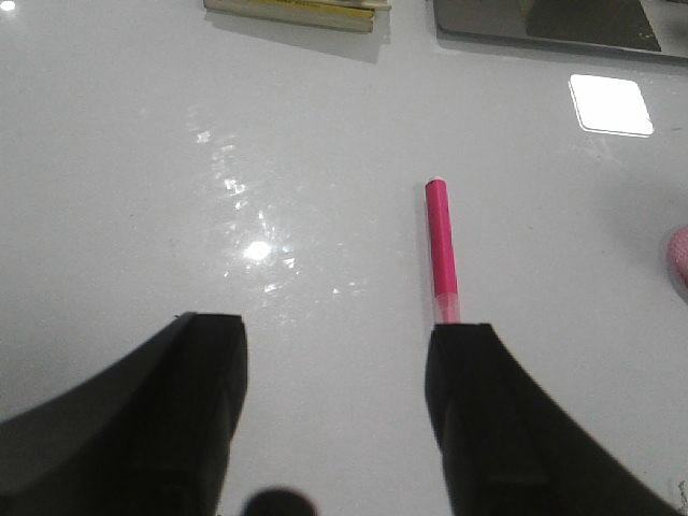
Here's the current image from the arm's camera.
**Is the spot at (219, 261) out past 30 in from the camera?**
No.

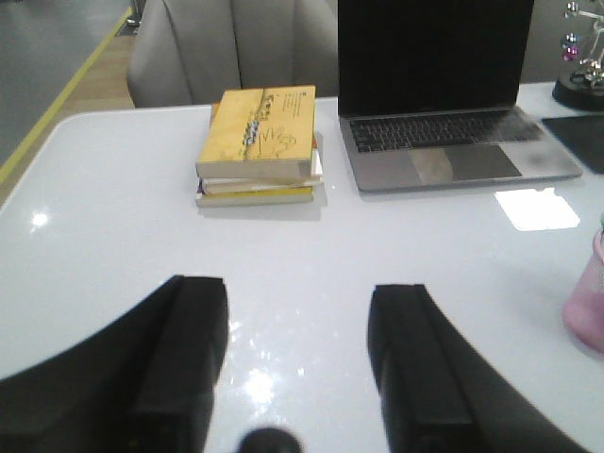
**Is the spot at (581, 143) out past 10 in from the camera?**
Yes.

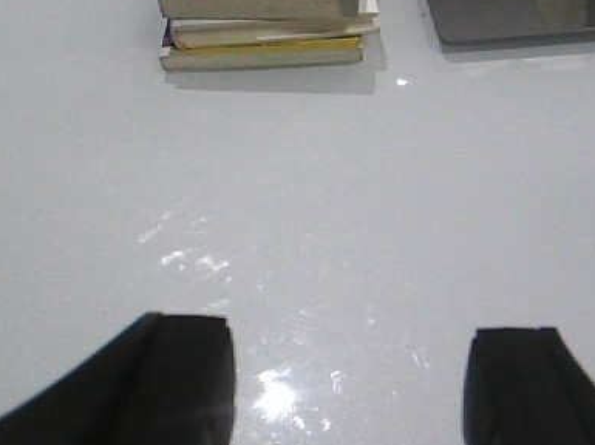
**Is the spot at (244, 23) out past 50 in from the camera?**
No.

